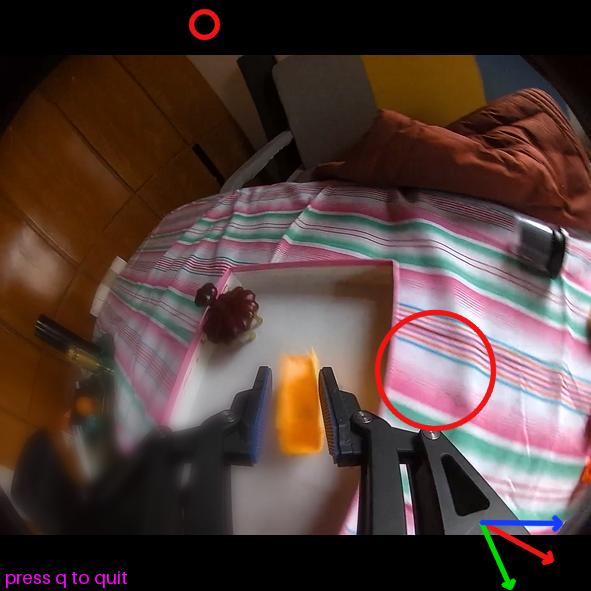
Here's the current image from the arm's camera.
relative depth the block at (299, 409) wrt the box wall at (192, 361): -9.8cm
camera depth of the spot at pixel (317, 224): 27.7cm
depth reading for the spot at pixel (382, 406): 12.0cm
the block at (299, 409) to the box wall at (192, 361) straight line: 14.7cm
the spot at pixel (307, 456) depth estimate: 14.6cm
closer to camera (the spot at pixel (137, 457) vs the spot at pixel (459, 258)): The spot at pixel (137, 457)
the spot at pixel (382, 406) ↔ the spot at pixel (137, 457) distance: 12.5cm
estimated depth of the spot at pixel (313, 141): 70.9cm
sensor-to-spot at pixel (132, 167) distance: 62.7cm
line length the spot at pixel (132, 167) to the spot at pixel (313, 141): 76.9cm
